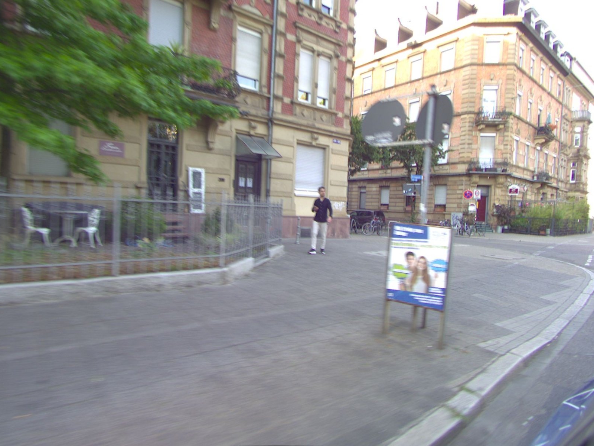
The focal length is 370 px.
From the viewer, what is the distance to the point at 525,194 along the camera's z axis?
3290 cm

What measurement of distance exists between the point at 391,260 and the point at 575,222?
110ft

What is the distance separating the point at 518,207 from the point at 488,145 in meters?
5.39

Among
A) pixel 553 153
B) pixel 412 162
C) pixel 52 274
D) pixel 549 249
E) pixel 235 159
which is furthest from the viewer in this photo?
pixel 553 153

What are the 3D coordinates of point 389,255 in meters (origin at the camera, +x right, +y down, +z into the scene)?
(1.05, 0.36, 4.28)

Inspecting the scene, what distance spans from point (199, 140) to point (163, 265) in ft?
23.3

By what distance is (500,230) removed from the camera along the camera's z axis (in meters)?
28.5

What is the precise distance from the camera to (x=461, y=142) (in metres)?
29.7

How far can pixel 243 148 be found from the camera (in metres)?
12.3

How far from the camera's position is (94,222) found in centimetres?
906

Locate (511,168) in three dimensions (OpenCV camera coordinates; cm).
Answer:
(1655, -408, 2942)

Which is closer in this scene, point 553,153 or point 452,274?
point 452,274

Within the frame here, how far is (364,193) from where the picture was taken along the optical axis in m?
37.7

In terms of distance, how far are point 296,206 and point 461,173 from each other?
20194mm

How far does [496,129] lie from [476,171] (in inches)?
140

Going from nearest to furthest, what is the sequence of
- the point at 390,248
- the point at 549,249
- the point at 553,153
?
the point at 390,248, the point at 549,249, the point at 553,153

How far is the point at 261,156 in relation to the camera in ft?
44.2

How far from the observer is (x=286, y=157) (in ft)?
45.4

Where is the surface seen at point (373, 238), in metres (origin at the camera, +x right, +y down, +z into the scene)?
(3.19, 0.63, 15.65)

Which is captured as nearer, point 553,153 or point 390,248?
point 390,248

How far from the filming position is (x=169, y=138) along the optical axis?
1135 cm

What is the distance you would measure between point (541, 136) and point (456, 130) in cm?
902

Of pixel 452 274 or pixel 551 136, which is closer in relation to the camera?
pixel 452 274
